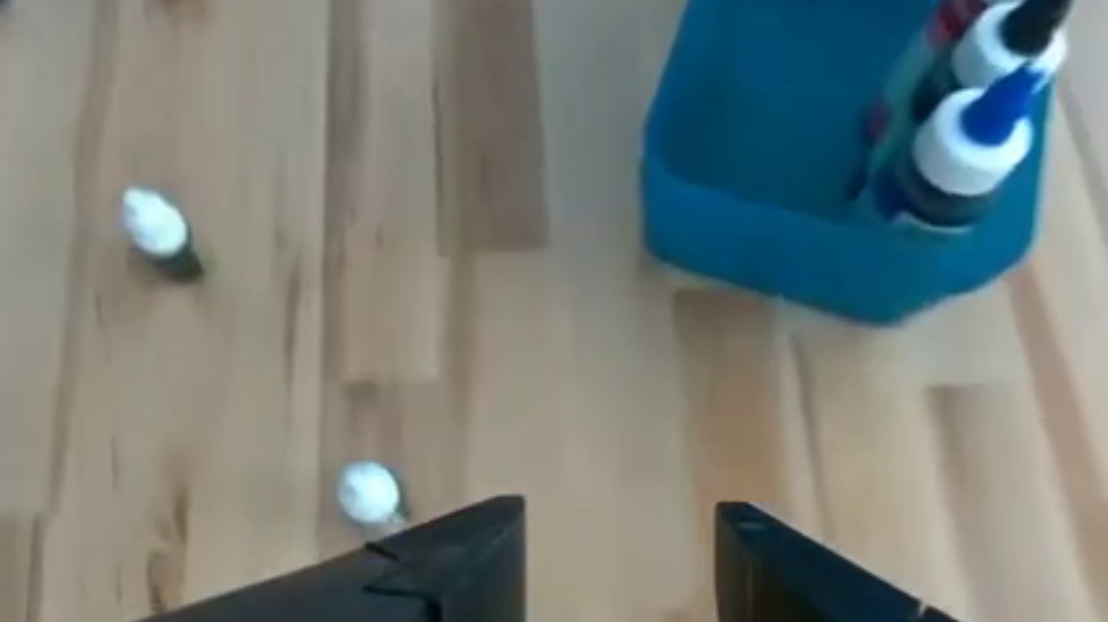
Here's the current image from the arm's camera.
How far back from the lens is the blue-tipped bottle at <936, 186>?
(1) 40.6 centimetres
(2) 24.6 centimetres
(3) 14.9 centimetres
2
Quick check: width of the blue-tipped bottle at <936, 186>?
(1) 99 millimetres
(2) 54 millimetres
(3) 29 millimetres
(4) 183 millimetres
3
